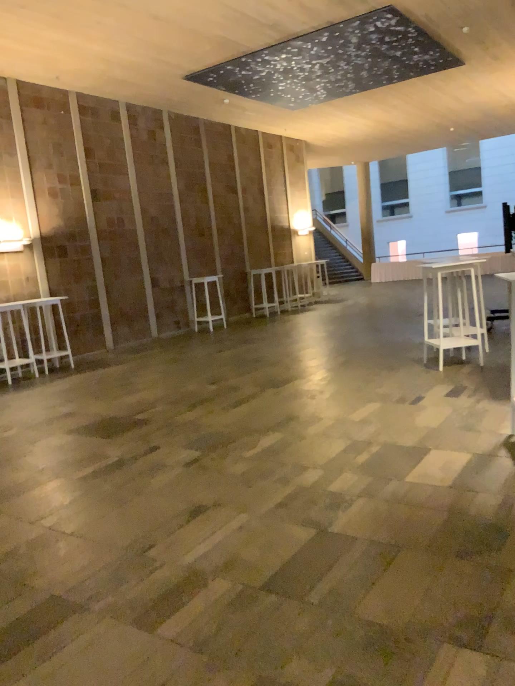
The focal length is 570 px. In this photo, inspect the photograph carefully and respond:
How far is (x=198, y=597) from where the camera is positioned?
256cm

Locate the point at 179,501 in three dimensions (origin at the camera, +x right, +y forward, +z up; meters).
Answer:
(-0.48, 3.58, -1.03)

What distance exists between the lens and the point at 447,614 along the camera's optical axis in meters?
2.28

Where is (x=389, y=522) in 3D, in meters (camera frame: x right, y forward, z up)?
(0.71, 3.06, -1.00)

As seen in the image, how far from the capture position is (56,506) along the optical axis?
12.2ft

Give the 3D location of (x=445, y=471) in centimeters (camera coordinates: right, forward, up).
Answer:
(119, 362, -86)

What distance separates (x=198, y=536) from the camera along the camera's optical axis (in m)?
3.11

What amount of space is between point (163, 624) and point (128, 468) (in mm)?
1943

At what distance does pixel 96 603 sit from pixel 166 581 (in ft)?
1.06

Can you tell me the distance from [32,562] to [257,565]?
3.96 feet

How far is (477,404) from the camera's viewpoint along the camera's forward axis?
16.0 feet

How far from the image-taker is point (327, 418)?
4.93 meters

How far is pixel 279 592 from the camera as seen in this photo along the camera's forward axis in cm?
253

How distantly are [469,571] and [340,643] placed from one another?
0.75 m

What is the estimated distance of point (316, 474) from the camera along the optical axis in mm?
3785

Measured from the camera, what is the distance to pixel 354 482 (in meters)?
3.61
